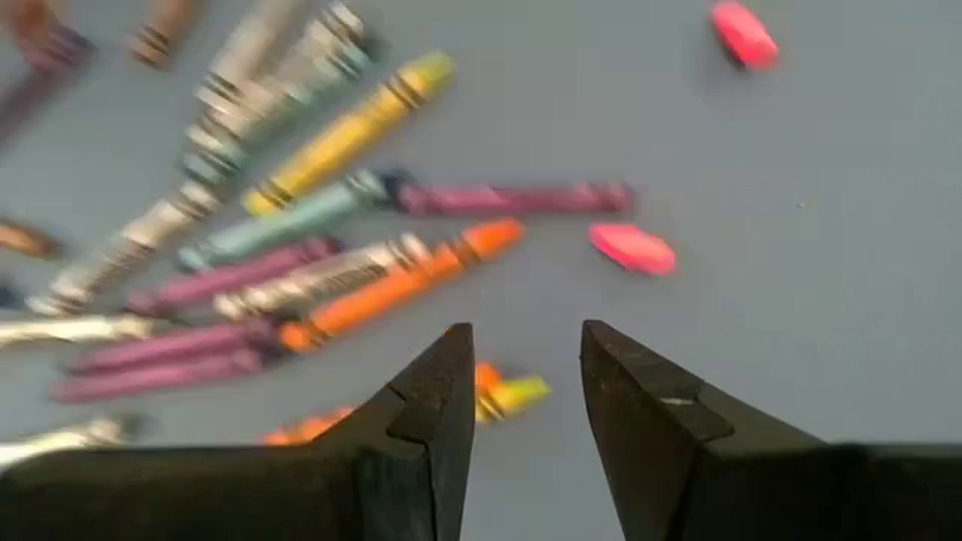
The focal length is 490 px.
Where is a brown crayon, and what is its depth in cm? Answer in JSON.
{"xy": [161, 35], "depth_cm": 19.9}
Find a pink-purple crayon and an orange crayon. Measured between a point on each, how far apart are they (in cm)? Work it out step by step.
Pink-purple crayon: pixel (188, 290), depth ≈ 17.8 cm
Orange crayon: pixel (486, 239), depth ≈ 16.8 cm
Difference in the image plane ≈ 11.1 cm
Depth difference = 17.8 - 16.8 = 1.0 cm
Total distance = √(difference in the image plane² + depth difference²) = √(11.1² + 1.0²) = 11.1 cm
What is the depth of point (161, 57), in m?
0.198
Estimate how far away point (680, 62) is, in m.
0.175
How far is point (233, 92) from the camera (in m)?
0.190
